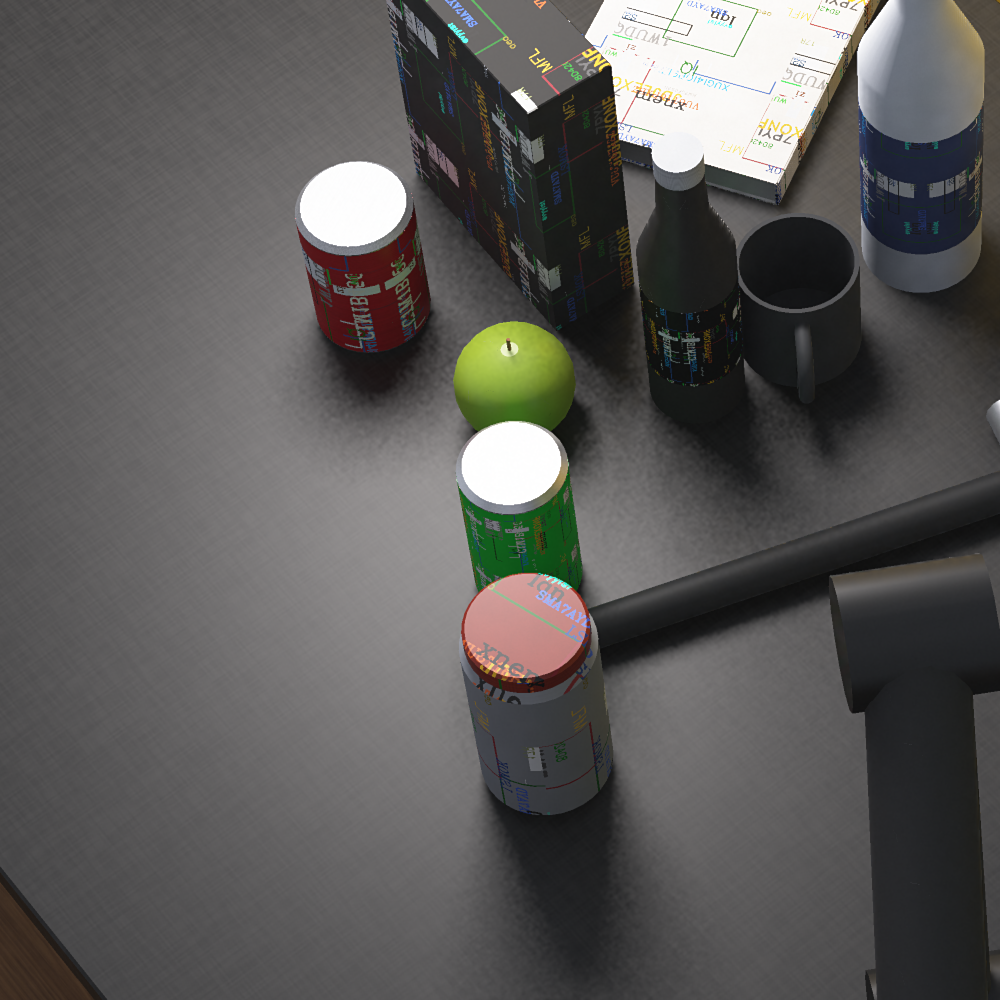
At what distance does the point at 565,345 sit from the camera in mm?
2449

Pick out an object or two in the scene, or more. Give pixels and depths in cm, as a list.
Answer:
- bottle (689, 291): 229.3 cm

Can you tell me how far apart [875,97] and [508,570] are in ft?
1.173

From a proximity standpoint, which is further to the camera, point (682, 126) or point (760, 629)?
point (682, 126)

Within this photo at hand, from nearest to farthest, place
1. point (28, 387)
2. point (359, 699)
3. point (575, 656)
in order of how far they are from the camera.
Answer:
point (575, 656), point (359, 699), point (28, 387)

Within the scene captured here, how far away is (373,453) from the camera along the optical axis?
95.10 inches

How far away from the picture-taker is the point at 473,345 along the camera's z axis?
2.378 m

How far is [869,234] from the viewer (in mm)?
2429

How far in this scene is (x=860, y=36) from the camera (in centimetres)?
256.3

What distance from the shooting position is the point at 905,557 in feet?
7.666

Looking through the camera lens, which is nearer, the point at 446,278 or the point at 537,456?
the point at 537,456

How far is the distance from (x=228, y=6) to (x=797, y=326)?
0.514 meters

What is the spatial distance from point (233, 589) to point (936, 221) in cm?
48.9

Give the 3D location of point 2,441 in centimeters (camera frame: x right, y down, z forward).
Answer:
(-31.5, -3.7, 244.7)

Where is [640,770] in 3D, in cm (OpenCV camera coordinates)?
(8.3, 15.9, 227.1)

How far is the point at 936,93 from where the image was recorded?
2.289 meters

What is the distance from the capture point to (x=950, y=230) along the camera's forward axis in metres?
2.398

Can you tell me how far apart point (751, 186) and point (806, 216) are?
0.111m
